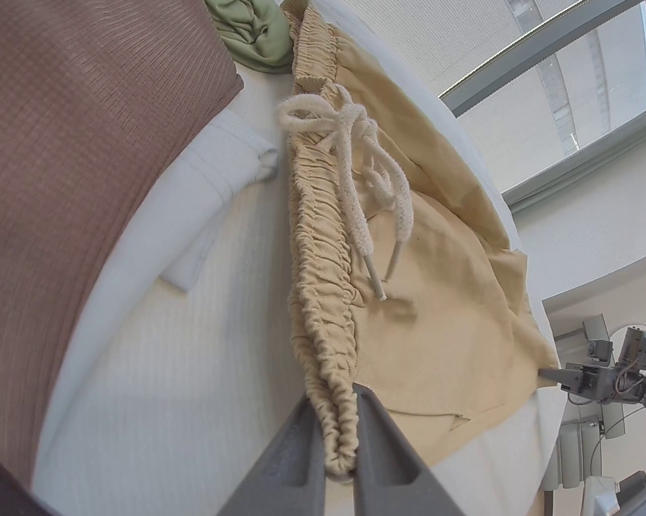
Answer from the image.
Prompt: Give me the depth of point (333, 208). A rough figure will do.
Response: ~0.11 m

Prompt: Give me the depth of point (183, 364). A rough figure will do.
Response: ~0.07 m

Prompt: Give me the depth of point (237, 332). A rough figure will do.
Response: ~0.09 m

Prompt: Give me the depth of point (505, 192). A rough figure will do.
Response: ~1.64 m

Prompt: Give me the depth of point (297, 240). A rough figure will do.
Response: ~0.09 m

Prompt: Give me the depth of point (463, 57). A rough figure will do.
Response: ~0.97 m

